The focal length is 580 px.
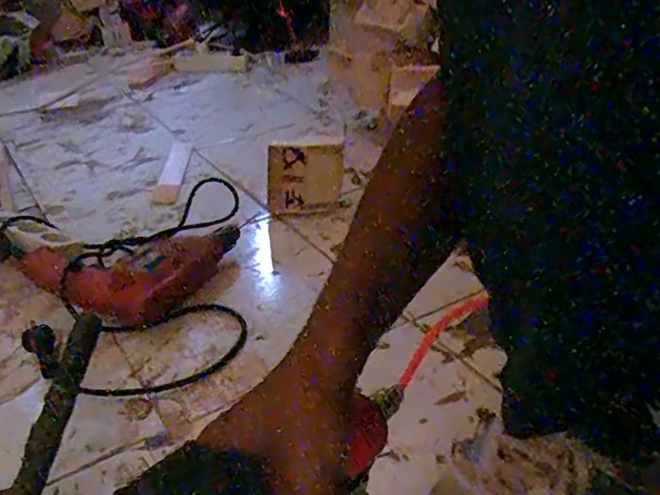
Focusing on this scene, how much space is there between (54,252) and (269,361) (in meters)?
0.305

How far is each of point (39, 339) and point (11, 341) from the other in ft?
0.163

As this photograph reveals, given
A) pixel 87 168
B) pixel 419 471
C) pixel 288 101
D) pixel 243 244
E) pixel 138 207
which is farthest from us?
pixel 288 101

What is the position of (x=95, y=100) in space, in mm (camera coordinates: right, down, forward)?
(-482, -302, 1168)

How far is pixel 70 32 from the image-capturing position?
140.2 centimetres

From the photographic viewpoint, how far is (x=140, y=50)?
54.45 inches

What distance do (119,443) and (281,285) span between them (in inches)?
11.23

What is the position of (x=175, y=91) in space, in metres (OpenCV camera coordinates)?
(-0.342, -0.341, 1.272)

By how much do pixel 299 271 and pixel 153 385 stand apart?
0.252 m

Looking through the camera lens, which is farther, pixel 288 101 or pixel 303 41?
pixel 303 41

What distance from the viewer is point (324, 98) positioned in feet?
3.885

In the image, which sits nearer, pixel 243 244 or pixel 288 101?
pixel 243 244

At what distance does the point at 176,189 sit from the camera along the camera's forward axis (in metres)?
0.891

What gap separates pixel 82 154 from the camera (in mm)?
995

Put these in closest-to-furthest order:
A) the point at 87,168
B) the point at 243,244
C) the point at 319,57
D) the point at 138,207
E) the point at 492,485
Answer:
the point at 492,485, the point at 243,244, the point at 138,207, the point at 87,168, the point at 319,57

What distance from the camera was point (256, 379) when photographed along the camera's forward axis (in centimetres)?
57.4

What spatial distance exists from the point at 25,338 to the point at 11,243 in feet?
0.448

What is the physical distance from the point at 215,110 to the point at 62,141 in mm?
324

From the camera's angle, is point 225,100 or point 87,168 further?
point 225,100

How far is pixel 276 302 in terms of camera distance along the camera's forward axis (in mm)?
682

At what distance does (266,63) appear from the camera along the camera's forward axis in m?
1.413

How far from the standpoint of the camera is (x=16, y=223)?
0.693 metres

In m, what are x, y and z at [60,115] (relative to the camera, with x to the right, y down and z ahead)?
(-0.520, -0.254, 1.087)
